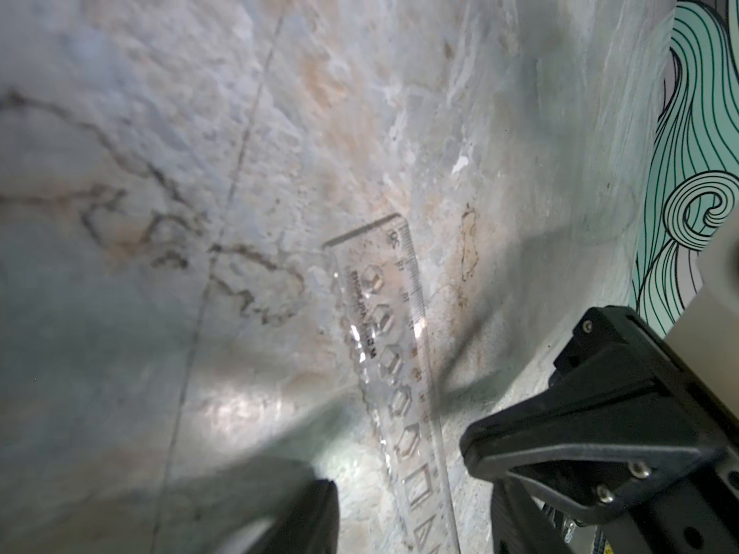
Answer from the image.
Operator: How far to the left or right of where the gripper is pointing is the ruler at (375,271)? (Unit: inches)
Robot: left: 0.5
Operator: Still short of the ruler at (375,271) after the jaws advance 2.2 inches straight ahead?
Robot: no
